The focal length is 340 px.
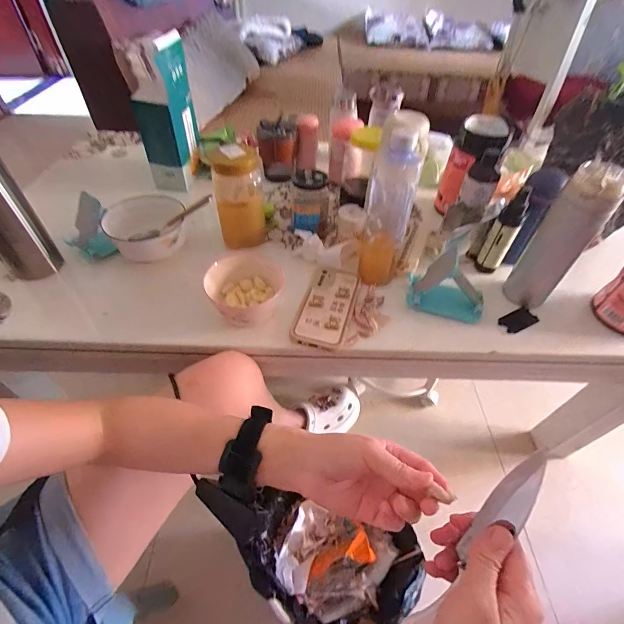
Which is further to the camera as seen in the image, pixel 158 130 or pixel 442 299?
pixel 158 130

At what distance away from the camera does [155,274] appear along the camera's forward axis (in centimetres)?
58.2

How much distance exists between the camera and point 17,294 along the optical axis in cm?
54.0

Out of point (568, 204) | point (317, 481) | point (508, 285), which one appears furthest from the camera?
point (508, 285)

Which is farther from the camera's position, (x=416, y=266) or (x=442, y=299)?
(x=416, y=266)

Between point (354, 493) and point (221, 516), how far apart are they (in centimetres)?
12.7

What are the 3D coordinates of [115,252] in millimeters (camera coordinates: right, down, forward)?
(-340, -102, 592)

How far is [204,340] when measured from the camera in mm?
484

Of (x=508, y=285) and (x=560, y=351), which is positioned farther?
(x=508, y=285)

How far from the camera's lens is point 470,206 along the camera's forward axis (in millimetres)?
603

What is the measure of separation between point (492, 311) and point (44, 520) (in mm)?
635

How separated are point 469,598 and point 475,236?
512 millimetres

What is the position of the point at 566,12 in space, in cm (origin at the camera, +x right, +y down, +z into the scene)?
(82.9, -97.4, 111.1)

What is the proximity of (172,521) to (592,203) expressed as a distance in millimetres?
928

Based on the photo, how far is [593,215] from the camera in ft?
1.39

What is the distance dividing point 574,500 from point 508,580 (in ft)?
2.75

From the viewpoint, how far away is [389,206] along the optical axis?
474 millimetres

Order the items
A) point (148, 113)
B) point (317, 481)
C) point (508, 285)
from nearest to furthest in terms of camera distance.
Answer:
point (317, 481), point (508, 285), point (148, 113)

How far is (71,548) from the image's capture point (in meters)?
0.38

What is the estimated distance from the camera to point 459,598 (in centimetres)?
22.6

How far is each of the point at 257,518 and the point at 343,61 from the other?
2619 mm

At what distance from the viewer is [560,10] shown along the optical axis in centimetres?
112.1

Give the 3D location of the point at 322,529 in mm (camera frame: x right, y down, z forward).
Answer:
(17, 359, 562)
